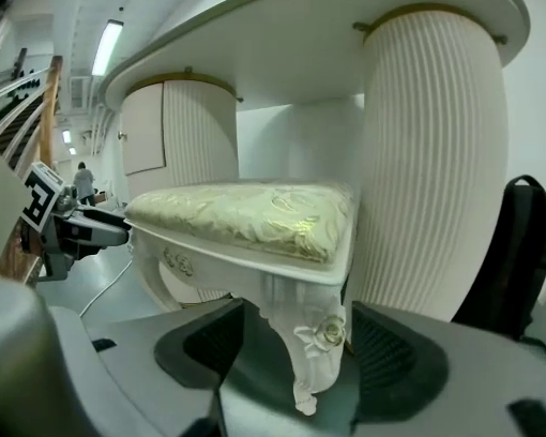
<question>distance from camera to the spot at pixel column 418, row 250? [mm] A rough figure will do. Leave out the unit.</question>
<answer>176</answer>
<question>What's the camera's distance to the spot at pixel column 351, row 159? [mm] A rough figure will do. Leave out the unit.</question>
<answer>554</answer>
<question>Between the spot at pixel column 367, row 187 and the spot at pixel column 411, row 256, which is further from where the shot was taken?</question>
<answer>spot at pixel column 367, row 187</answer>
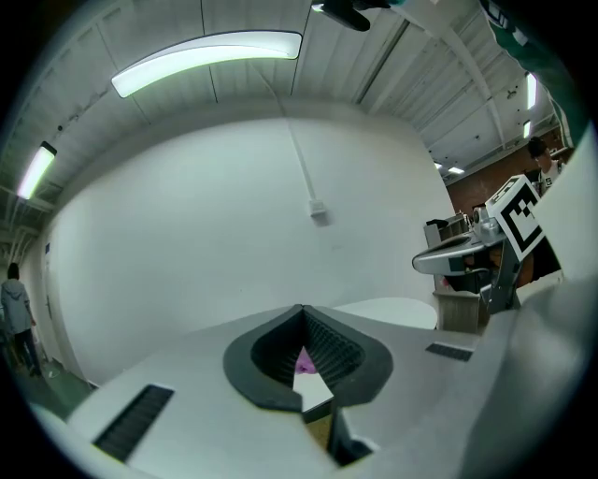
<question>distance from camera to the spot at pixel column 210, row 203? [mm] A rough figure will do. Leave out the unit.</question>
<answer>737</answer>
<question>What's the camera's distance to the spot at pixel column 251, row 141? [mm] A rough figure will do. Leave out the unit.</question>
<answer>864</answer>
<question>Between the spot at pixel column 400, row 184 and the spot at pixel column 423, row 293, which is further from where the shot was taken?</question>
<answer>spot at pixel column 400, row 184</answer>
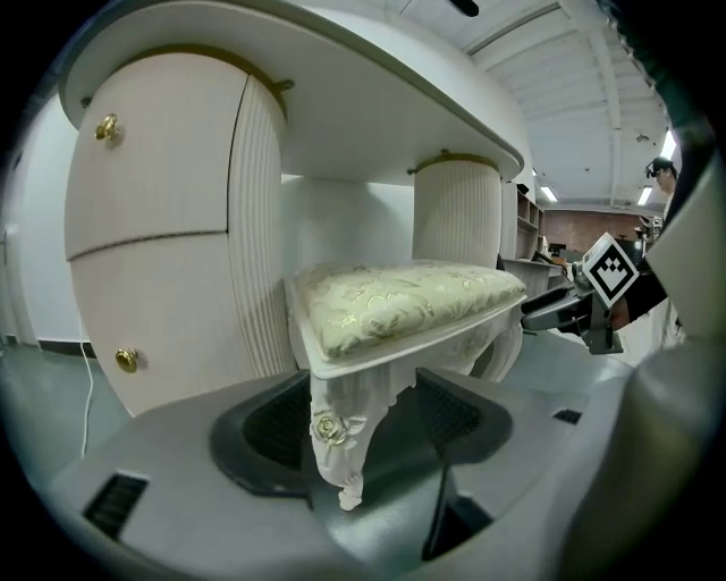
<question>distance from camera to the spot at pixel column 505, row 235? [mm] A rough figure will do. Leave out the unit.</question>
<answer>1053</answer>
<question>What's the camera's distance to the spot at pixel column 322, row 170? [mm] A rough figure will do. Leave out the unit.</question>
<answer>511</answer>
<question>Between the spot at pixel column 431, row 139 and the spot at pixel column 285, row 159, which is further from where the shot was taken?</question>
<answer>spot at pixel column 285, row 159</answer>
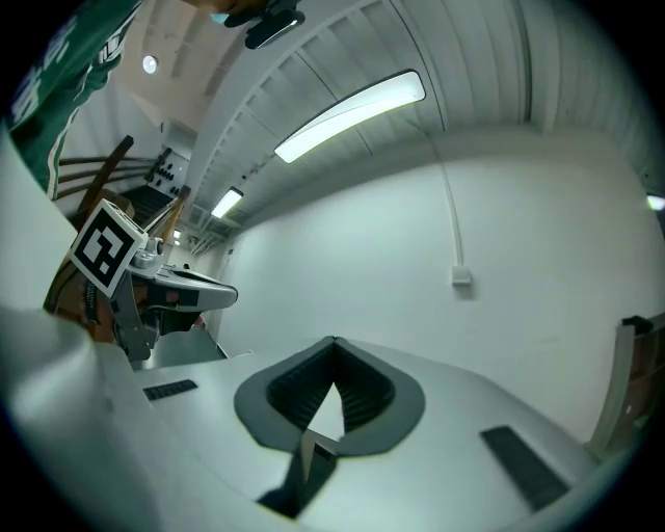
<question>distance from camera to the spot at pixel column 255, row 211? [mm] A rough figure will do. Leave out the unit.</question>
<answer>2754</answer>
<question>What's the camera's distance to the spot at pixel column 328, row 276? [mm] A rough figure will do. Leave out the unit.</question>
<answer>1076</answer>
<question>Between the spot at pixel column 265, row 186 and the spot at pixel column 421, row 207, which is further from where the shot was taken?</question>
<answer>spot at pixel column 265, row 186</answer>
